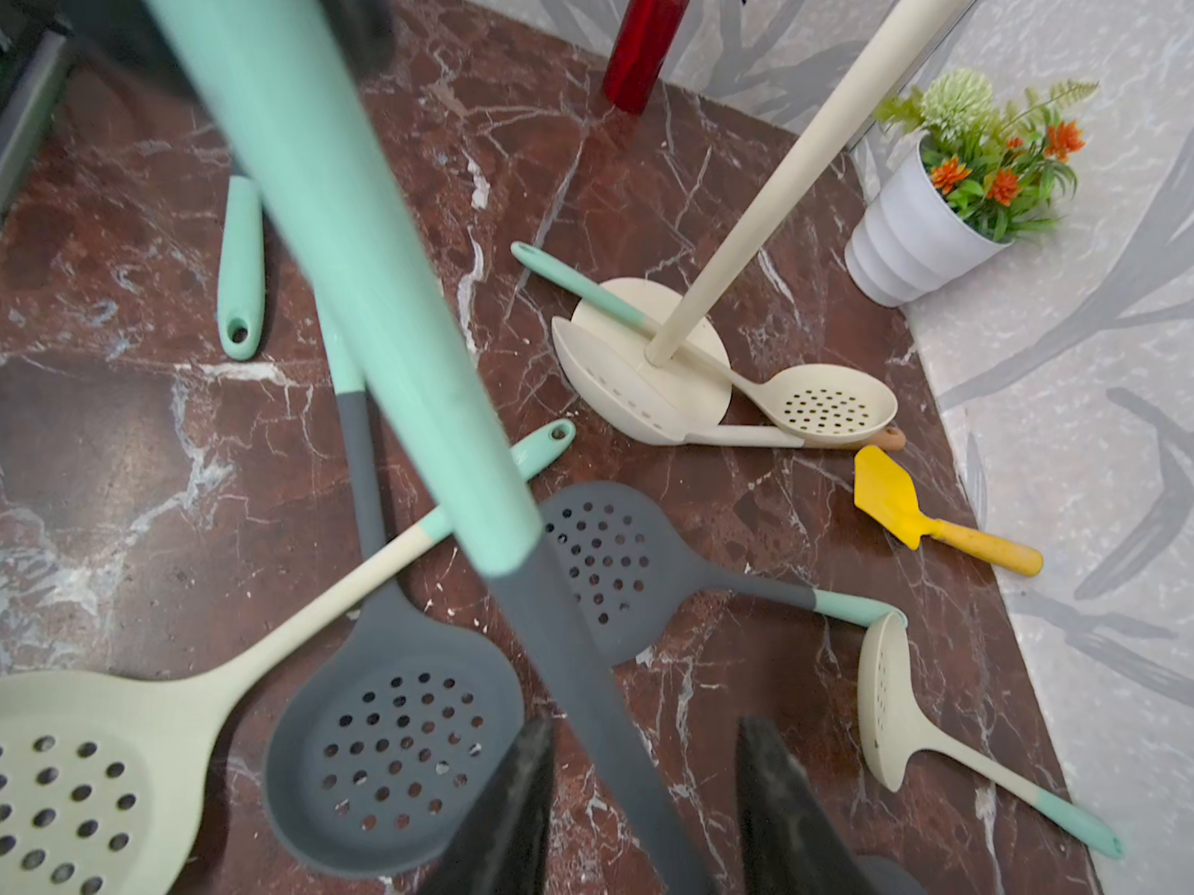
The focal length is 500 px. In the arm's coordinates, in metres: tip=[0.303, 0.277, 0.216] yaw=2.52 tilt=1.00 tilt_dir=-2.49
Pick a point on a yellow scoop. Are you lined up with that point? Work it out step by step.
Yellow scoop: at (884, 489)
Going straight down, the gripper lands at: (487, 729)
Gap right in the picture ≈ 0.305 m
Gap up in the picture ≈ 0.173 m
Picture right, in the arm's axes = (cos(yaw), sin(yaw)) = (cos(2.52), sin(2.52)) = (-0.813, 0.582)
Picture up, in the arm's axes = (-sin(yaw), cos(yaw)) = (-0.582, -0.813)
Move = gap right × picture right + gap up × picture up = 0.305 × (-0.813, 0.582) + 0.173 × (-0.582, -0.813) = (-0.349, 0.037) m
Target = tip + move = (0.303, 0.277) + (-0.349, 0.037) = (-0.046, 0.314) m
Distance to move = √((-0.349)² + 0.037²) = 0.351 m
Lined up (within 0.02 m)? 0.351 ≥ 0.02, so no
